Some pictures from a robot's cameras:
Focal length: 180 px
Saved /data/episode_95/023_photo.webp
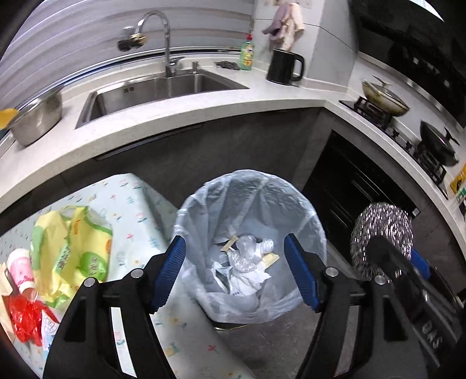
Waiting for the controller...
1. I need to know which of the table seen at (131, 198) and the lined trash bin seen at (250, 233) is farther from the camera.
lined trash bin
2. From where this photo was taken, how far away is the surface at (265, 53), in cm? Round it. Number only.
82
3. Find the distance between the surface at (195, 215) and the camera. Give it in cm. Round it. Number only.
30
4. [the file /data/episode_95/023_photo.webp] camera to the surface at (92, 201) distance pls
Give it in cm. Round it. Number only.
26
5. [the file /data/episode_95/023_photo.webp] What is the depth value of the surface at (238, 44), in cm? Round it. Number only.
85
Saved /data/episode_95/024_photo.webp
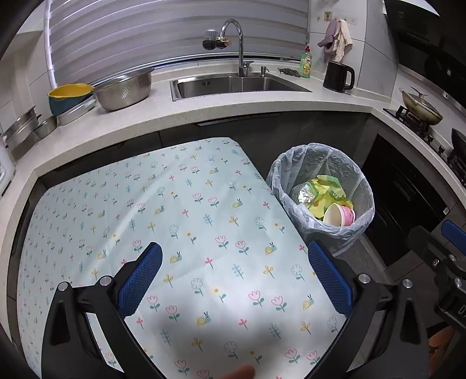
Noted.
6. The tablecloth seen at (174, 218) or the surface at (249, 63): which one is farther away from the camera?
surface at (249, 63)
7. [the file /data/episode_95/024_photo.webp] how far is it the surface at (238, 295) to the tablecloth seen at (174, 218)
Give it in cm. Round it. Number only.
16
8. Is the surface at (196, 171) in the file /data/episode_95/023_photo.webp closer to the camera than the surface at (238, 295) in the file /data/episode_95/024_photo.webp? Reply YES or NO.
NO
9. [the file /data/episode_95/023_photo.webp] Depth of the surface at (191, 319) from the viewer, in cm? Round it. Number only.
17
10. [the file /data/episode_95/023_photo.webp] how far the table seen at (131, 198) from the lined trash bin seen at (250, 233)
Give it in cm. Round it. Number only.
29
